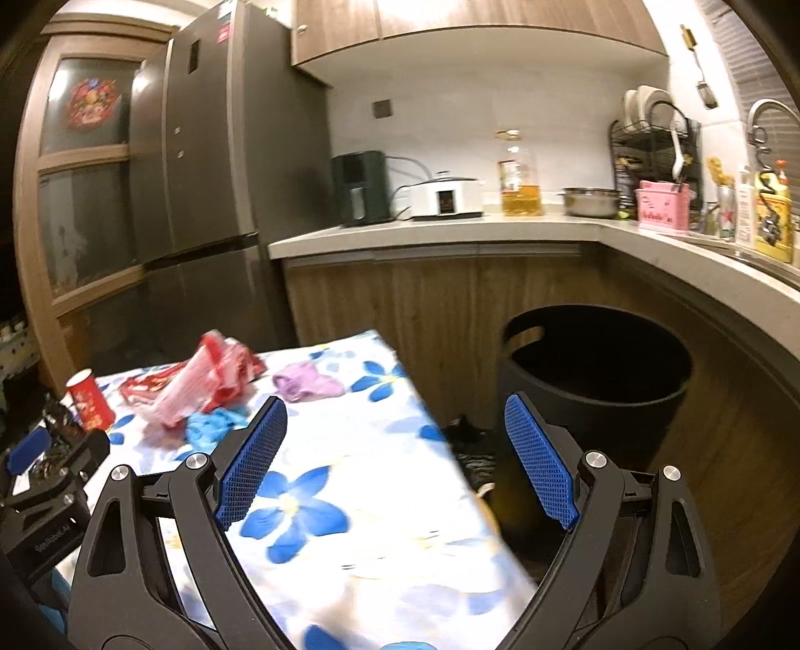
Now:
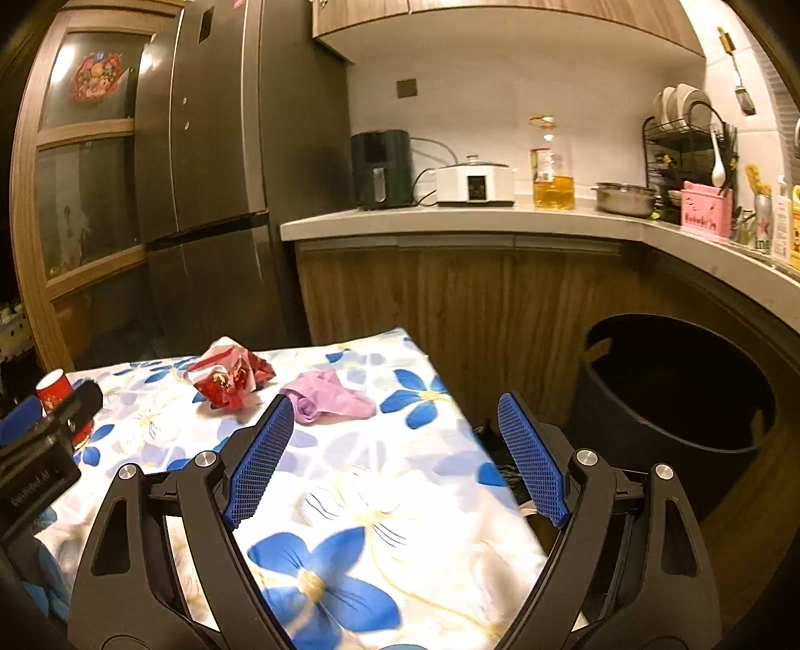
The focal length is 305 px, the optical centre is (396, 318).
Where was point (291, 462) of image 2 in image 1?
hidden
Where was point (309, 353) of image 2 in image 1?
[295, 353]
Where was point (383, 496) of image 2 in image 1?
[346, 446]
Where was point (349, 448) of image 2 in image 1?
[323, 417]
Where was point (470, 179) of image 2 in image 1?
[440, 194]
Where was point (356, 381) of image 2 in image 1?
[332, 370]
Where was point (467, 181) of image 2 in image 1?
[437, 196]
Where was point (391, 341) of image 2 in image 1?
[363, 340]
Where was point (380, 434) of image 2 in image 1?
[348, 407]
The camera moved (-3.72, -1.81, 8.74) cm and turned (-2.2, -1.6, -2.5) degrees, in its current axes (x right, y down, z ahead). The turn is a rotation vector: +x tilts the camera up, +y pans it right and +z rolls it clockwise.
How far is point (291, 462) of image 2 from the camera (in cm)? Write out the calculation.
Same point in image 1: hidden, so can't triangulate
Estimated depth ≈ 22.4 cm
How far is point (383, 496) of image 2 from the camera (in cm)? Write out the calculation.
Same point in image 1: (346, 446)
Lens distortion: too large to triangulate
Estimated depth ≈ 19.8 cm
